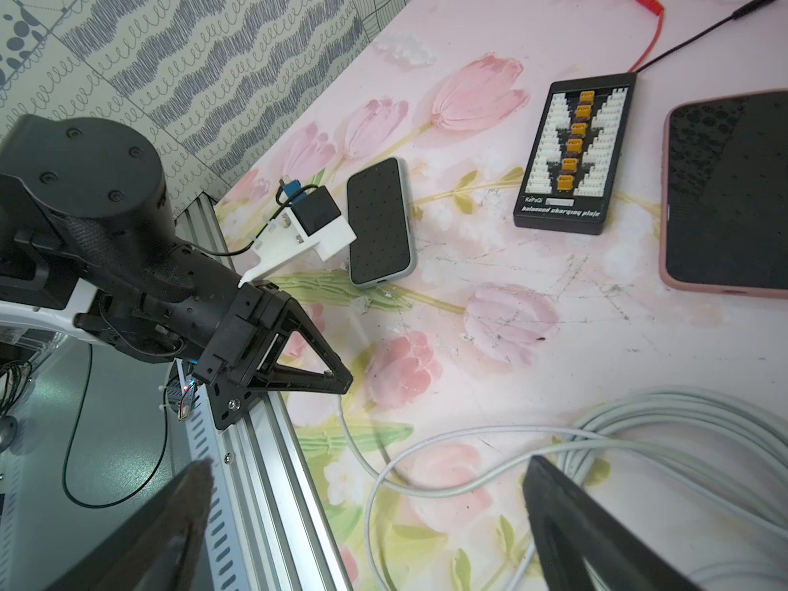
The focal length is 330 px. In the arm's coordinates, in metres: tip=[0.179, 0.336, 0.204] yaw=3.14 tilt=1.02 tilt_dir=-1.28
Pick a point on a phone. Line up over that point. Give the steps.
Phone: at (740, 237)
Going straight down, the gripper lands at: (476, 480)
Offset right in the image ~ 0.196 m
Offset up in the image ~ 0.135 m
Image right, in the arm's axes = (cos(yaw), sin(yaw)) = (cos(3.14), sin(3.14)) = (-1.000, 0.002)
Image up, in the arm's axes = (-sin(yaw), cos(yaw)) = (-0.002, -1.000)
Move = offset right * image right + offset up * image up = 0.196 * (-1.000, 0.002) + 0.135 * (-0.002, -1.000) = (-0.196, -0.135) m
Goal = tip + move = (0.179, 0.336) + (-0.196, -0.135) = (-0.017, 0.201) m
Distance to move = sqrt((-0.196)**2 + (-0.135)**2) = 0.238 m
Lined up already (within 0.02 m)? 0.238 >= 0.02, so no
